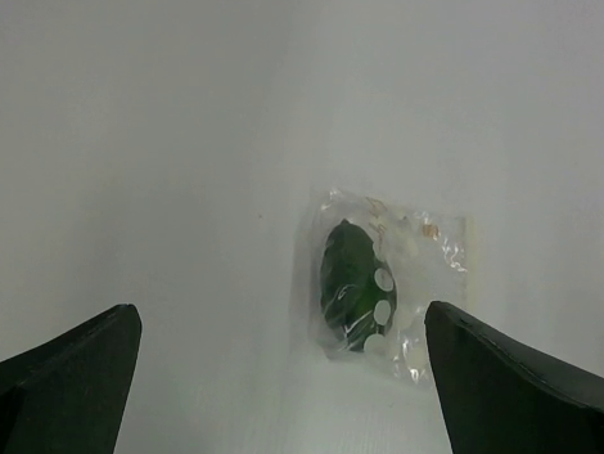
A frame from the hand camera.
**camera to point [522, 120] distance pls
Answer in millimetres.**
about 536 millimetres

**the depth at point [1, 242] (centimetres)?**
about 37.0 centimetres

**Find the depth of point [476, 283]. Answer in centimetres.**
about 45.7 centimetres

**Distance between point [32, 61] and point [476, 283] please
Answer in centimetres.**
about 43.6 centimetres

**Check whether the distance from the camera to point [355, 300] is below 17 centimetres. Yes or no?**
no

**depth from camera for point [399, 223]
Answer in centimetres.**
about 45.9 centimetres

